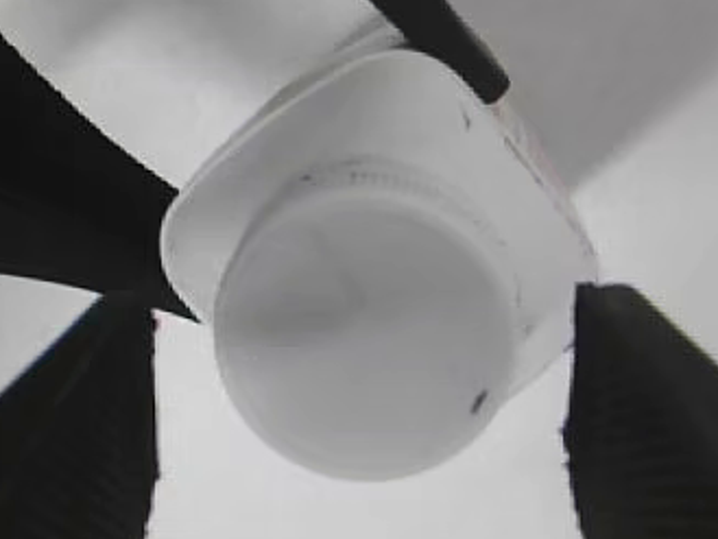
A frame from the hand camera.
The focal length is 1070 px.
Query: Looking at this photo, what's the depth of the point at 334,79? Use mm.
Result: 151
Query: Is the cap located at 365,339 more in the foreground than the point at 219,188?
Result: Yes
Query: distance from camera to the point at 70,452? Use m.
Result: 0.093
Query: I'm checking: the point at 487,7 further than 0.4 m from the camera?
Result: No
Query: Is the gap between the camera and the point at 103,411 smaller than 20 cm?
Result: Yes
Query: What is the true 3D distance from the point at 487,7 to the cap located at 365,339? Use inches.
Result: 4.9
